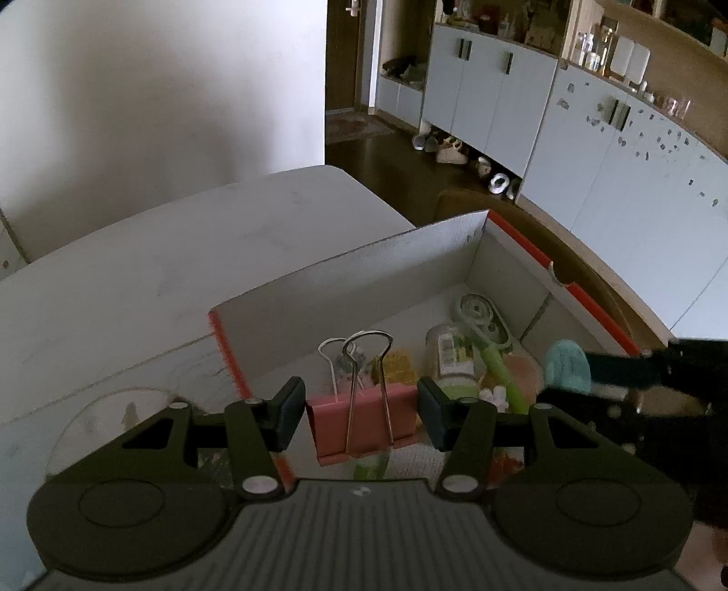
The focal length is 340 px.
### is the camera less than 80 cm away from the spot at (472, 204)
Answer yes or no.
yes

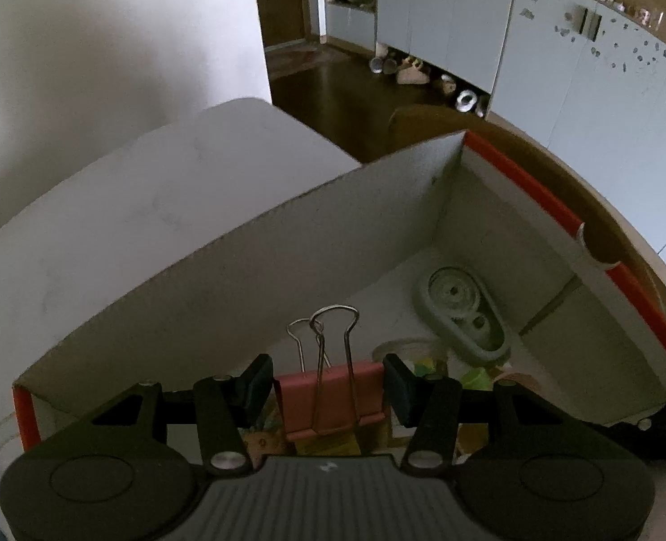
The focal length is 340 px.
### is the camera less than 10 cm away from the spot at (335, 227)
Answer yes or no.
no

